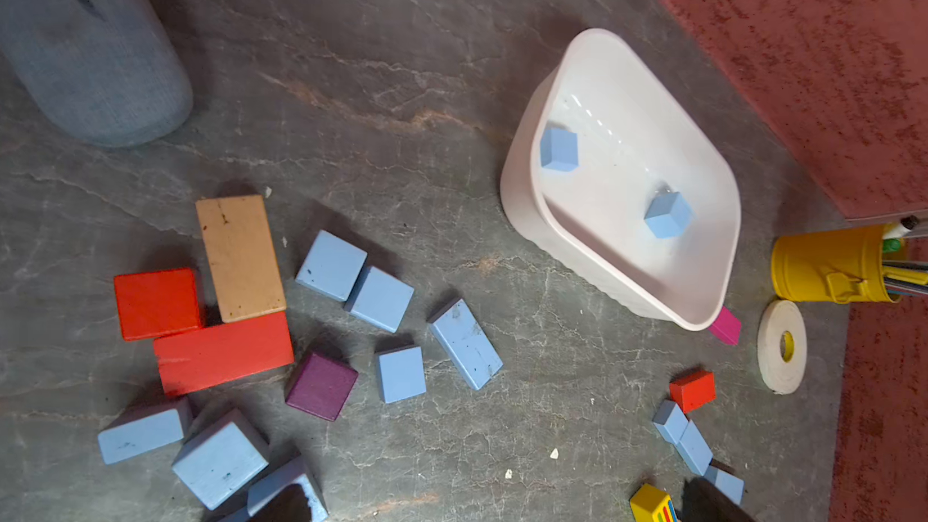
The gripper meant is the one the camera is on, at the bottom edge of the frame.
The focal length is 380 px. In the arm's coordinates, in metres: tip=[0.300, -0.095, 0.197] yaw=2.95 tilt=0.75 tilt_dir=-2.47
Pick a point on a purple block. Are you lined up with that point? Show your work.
Purple block: pixel (321, 385)
Spot straight below the gripper: (351, 385)
Gap right in the image ≈ -0.022 m
Gap up in the image ≈ 0.006 m
Image right, in the arm's axes = (cos(yaw), sin(yaw)) = (cos(2.95), sin(2.95)) = (-0.982, 0.190)
Image up, in the arm's axes = (-sin(yaw), cos(yaw)) = (-0.190, -0.982)
Move = gap right * image right + gap up * image up = -0.022 * (-0.982, 0.190) + 0.006 * (-0.190, -0.982) = (0.020, -0.010) m
Goal = tip + move = (0.300, -0.095) + (0.020, -0.010) = (0.320, -0.105) m
Distance to move = sqrt(0.020^2 + (-0.010)^2) = 0.022 m
Lined up (within 0.02 m)? 0.022 >= 0.02, so no
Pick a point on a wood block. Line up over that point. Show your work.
Wood block: pixel (239, 257)
Spot straight below the gripper: (351, 385)
Gap right in the image ≈ -0.063 m
Gap up in the image ≈ 0.071 m
Image right, in the arm's axes = (cos(yaw), sin(yaw)) = (cos(2.95), sin(2.95)) = (-0.982, 0.190)
Image up, in the arm's axes = (-sin(yaw), cos(yaw)) = (-0.190, -0.982)
Move = gap right * image right + gap up * image up = -0.063 * (-0.982, 0.190) + 0.071 * (-0.190, -0.982) = (0.048, -0.082) m
Goal = tip + move = (0.300, -0.095) + (0.048, -0.082) = (0.348, -0.177) m
Distance to move = sqrt(0.048^2 + (-0.082)^2) = 0.095 m
Lined up before the move (within 0.02 m)? 0.095 >= 0.02, so no
